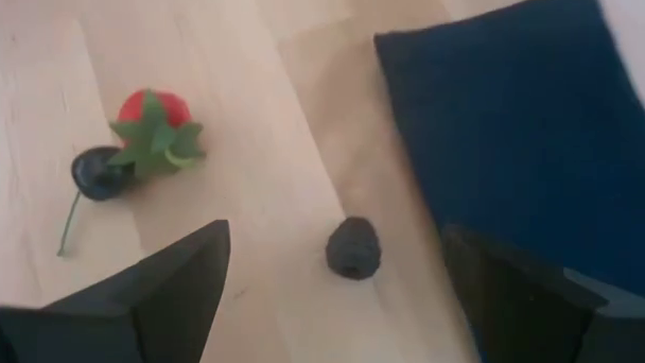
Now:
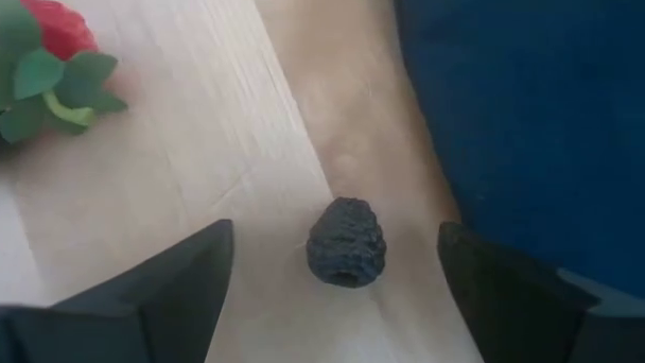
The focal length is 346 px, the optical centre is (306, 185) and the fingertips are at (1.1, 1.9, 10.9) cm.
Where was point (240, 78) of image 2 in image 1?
[280, 134]
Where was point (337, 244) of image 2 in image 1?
[346, 247]
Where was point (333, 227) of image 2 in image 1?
[344, 235]
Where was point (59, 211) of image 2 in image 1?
[162, 226]
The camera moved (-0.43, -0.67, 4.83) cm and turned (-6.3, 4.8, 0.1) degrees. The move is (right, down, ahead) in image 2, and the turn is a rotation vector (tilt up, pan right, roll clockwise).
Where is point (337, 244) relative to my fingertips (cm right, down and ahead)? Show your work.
Same point in image 1: (346, 247)
Lens distortion: small
Corrected for the turn = (346, 247) rotated by (6.3, -4.8, -0.1) degrees = (317, 208)
Parallax in y = 208 − 244 = -36 px
Pixels from centre = 208 − 185 = 23 px
Depth = (focal length × move down − pixels from centre × move ahead) ÷ parallax = (346 × (-0.67) − 23 × 4.83) ÷ (-36) = (-231.82 − 111.09) ÷ (-36) = -342.91 ÷ (-36) = 9.5 cm
Right of the camera = (x − centre x) × depth ÷ focal length = (337 − 306) × 9.5 ÷ 346 = 0.9 cm
Down from the camera = (y − centre y) × depth ÷ focal length = (244 − 185) × 9.5 ÷ 346 = 1.6 cm
From the fingertips = (right, down, depth) − fingertips = (0.9, 1.6, 9.5) − (1.1, 1.9, 10.9) = (-0.2, -0.3, -1.4) cm
Would closing now pinch that exact spot? yes
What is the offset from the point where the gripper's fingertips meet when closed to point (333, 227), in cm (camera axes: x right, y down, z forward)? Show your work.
Same point in image 1: (344, 235)
Lens distortion: small
Corrected for the turn = (344, 235) rotated by (6.3, -4.8, -0.1) degrees = (315, 196)
Parallax in y = 196 − 227 = -31 px
Pixels from centre = 196 − 185 = 11 px
Depth = (focal length × move down − pixels from centre × move ahead) ÷ parallax = (346 × (-0.67) − 11 × 4.83) ÷ (-31) = (-231.82 − 53.13) ÷ (-31) = -284.95 ÷ (-31) = 9.2 cm
Right of the camera = (x − centre x) × depth ÷ focal length = (333 − 306) × 9.2 ÷ 346 = 0.7 cm
Down from the camera = (y − centre y) × depth ÷ focal length = (227 − 185) × 9.2 ÷ 346 = 1.1 cm
From the fingertips = (right, down, depth) − fingertips = (0.7, 1.1, 9.2) − (1.1, 1.9, 10.9) = (-0.4, -0.8, -1.7) cm
Would closing now pinch that exact spot? maybe
